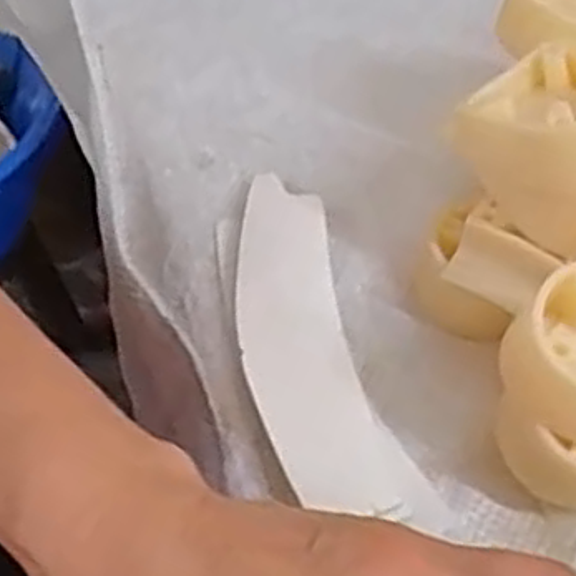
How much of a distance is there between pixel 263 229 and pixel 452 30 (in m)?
0.150

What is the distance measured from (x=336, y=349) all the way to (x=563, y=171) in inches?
3.68

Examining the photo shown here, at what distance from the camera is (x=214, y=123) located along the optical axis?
0.418 meters

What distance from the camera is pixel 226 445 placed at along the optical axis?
0.328 m

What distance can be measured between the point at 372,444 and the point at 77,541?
10.2 centimetres

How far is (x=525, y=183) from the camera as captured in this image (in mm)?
306

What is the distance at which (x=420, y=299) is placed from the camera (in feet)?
1.143

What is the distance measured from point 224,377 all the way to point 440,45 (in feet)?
0.634

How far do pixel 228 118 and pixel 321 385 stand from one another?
142 mm

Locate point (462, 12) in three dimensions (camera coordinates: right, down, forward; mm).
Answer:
(79, -125, 460)

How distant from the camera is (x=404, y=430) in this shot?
323 millimetres

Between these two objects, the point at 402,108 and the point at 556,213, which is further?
the point at 402,108

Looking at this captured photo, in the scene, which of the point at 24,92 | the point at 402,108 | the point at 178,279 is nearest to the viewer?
the point at 178,279

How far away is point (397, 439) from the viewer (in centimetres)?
31.9

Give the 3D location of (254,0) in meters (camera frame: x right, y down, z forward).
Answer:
(-0.015, -0.130, 0.467)

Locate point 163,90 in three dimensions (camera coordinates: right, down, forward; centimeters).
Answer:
(-5.2, -8.3, 43.3)

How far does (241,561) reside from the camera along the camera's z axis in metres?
0.230

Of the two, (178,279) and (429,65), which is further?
(429,65)

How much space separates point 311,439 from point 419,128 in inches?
6.13

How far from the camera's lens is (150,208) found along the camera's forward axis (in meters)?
0.398

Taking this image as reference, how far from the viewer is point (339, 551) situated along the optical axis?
23.4cm

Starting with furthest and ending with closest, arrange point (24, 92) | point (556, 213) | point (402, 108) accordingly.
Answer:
point (24, 92) → point (402, 108) → point (556, 213)

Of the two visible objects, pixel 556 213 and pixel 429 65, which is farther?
pixel 429 65
